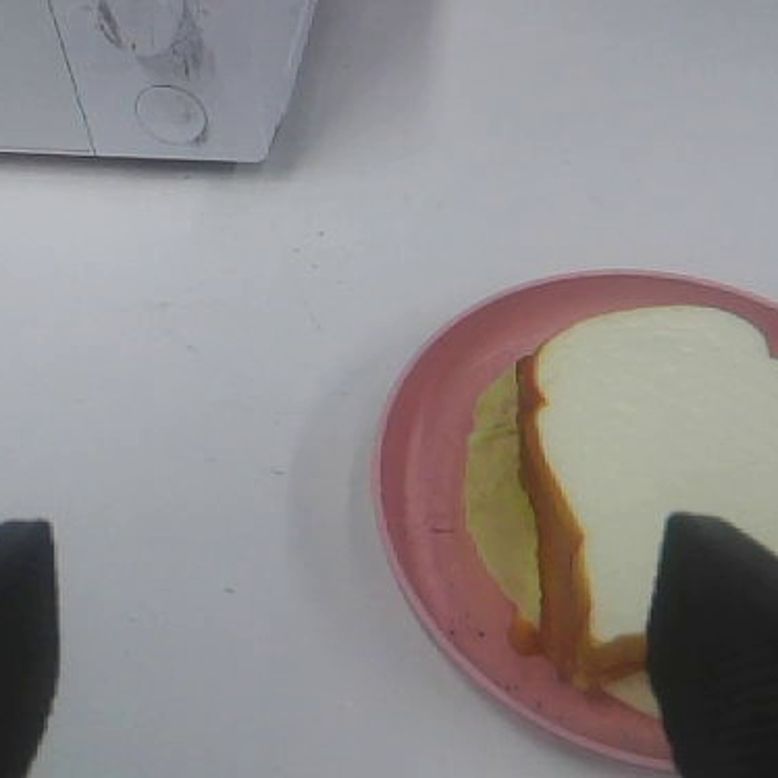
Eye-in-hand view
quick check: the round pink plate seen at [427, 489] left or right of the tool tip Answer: right
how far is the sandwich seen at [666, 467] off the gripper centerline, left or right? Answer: 113 millimetres right
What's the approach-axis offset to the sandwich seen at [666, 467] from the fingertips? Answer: 216 millimetres
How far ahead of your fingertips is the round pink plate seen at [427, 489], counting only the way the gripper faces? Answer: 255 millimetres
